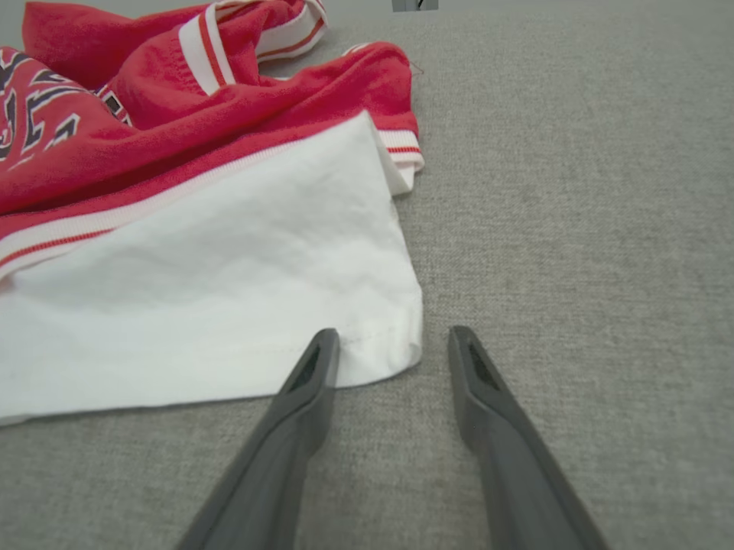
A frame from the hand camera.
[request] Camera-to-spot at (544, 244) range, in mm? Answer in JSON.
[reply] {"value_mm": 111}
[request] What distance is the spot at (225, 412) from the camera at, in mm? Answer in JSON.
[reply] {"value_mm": 96}
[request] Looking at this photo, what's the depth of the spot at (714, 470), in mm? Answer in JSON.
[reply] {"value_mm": 71}
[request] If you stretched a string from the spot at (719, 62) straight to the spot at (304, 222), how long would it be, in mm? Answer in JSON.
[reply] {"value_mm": 217}
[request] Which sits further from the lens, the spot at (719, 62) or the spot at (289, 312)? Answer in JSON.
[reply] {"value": "spot at (719, 62)"}
